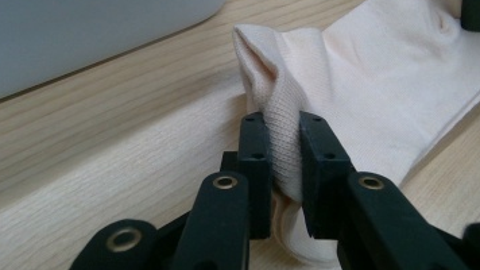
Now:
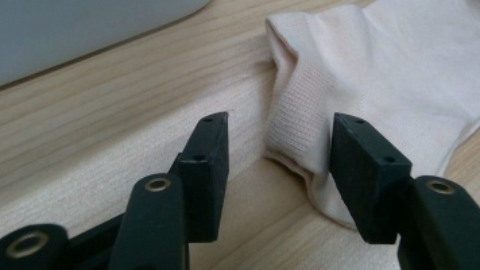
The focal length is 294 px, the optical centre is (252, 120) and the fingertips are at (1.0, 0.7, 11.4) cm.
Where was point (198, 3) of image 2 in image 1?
[210, 11]
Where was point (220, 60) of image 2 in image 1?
[230, 59]
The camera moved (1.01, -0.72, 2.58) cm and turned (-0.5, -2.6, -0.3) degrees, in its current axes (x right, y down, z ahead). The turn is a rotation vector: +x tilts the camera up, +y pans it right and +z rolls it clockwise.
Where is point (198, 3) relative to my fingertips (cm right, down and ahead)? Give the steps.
Match in image 1: (210, 11)
Lens distortion: small
Without the rotation = (210, 11) rotated by (0.5, 2.6, 0.3) degrees = (224, 8)
Disparity in x = 224 - 198 = 26 px
Pixels from centre = 224 - 252 = -28 px
Depth = (focal length × move right - pixels from centre × move ahead) / disparity = (294 × 1.01 - (-28) × 2.58) / 26 = (296.94 - (-72.24)) / 26 = 369.18 / 26 = 14.2 cm
Right of the camera = (x - centre x) × depth / focal length = (198 - 252) × 14.2 / 294 = -2.6 cm
Down from the camera = (y - centre y) × depth / focal length = (3 - 120) × 14.2 / 294 = -5.7 cm
Offset = (right, down, depth) - fingertips = (-2.6, -5.7, 14.2) - (1.0, 0.7, 11.4) = (-3.6, -6.4, 2.8) cm
If I closed now, would that point be between the fingertips? no
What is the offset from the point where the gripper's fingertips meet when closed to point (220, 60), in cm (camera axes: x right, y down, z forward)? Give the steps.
Match in image 1: (230, 59)
Lens distortion: small
Without the rotation = (230, 59) rotated by (0.5, 2.6, 0.3) degrees = (244, 56)
Disparity in x = 244 - 220 = 24 px
Pixels from centre = 244 - 252 = -8 px
Depth = (focal length × move right - pixels from centre × move ahead) / disparity = (294 × 1.01 - (-8) × 2.58) / 24 = (296.94 - (-20.64)) / 24 = 317.58 / 24 = 13.2 cm
Right of the camera = (x - centre x) × depth / focal length = (220 - 252) × 13.2 / 294 = -1.4 cm
Down from the camera = (y - centre y) × depth / focal length = (60 - 120) × 13.2 / 294 = -2.7 cm
Offset = (right, down, depth) - fingertips = (-1.4, -2.7, 13.2) - (1.0, 0.7, 11.4) = (-2.4, -3.4, 1.8) cm
If I closed now, would that point be between the fingertips? no
